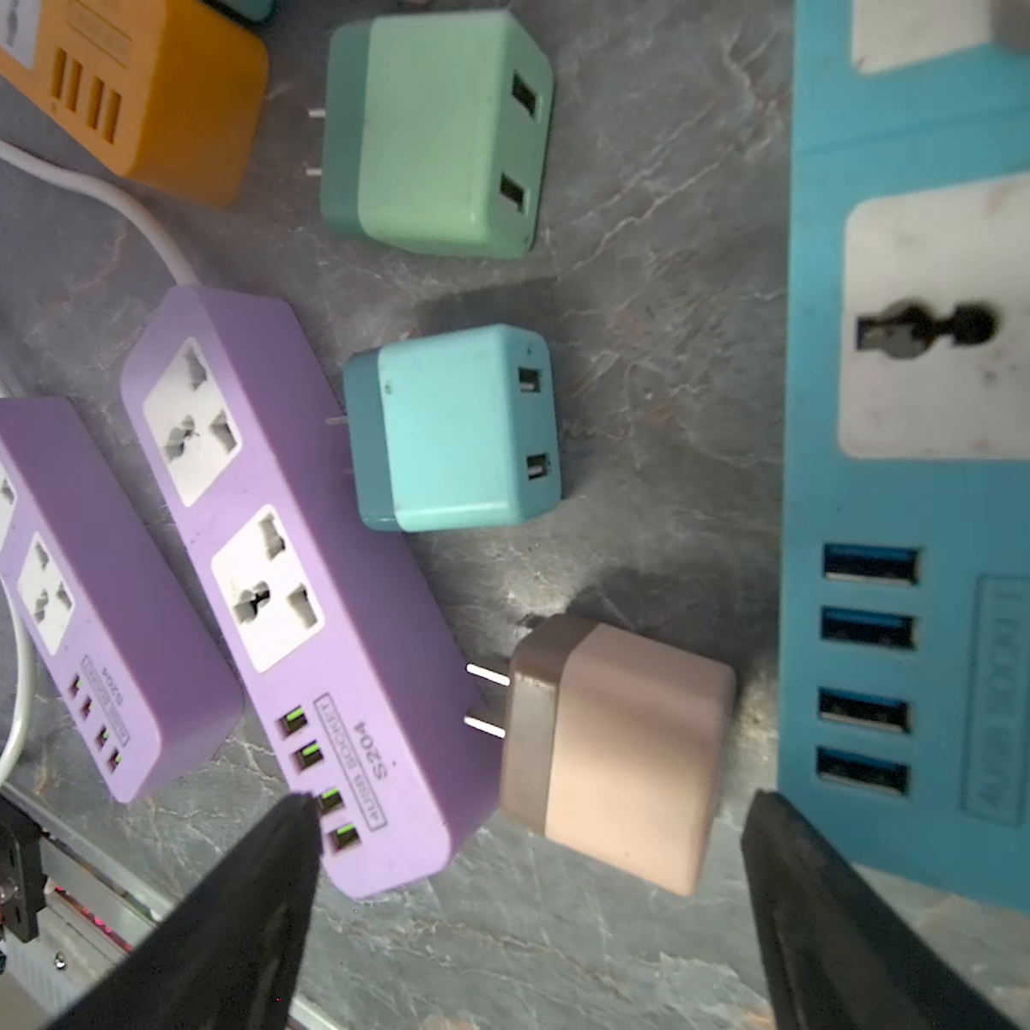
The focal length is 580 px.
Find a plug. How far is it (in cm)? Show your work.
Position in the image: (449, 402)
Edges: (350, 441), (554, 419)
Apparent size = √((554 - 350)² + (441 - 419)²) = 205 px
Actual size ≈ 4.8 cm
Depth = focal length × actual size / apparent size = 580 × 4.8 / 205 = 13.6 cm
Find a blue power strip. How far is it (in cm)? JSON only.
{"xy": [1027, 205], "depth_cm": 7.3}
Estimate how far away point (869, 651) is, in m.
0.088
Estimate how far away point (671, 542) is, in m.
0.132
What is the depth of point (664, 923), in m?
0.144
